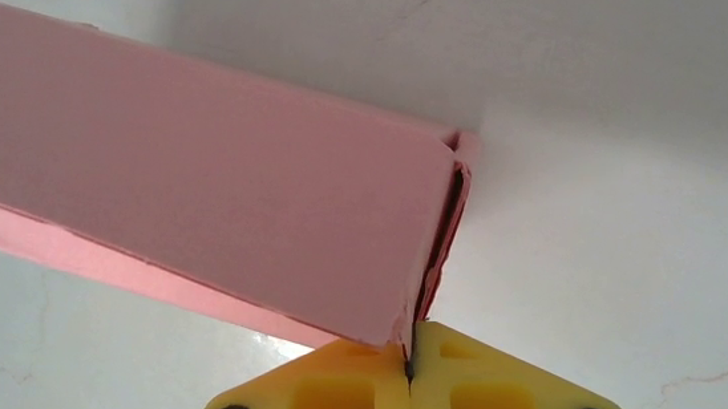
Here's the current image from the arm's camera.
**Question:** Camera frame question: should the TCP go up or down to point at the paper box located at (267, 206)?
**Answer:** Up

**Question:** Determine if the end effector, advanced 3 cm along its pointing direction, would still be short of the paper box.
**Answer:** No

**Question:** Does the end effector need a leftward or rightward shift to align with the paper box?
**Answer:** Left

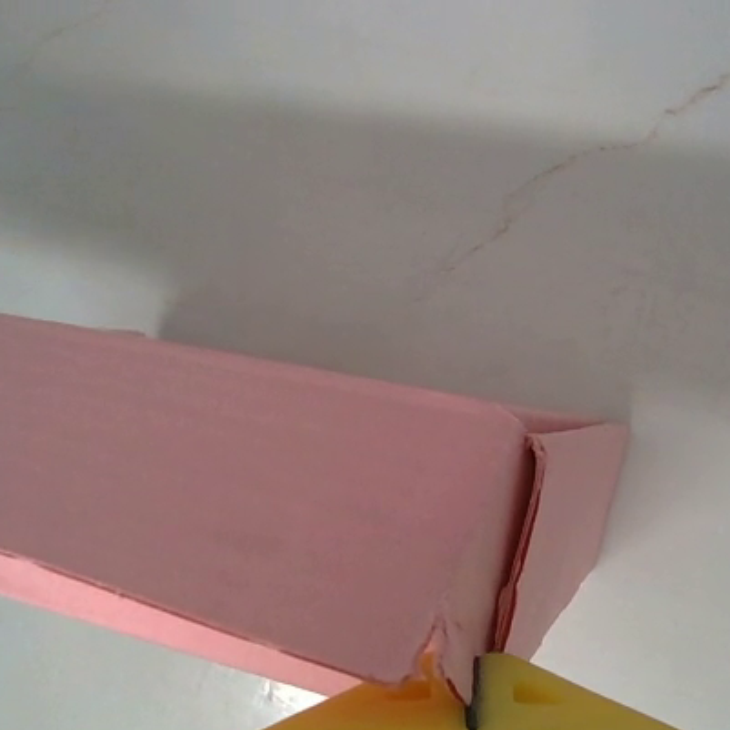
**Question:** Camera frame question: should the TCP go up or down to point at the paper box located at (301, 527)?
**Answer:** Up

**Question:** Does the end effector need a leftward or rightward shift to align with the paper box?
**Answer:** Left

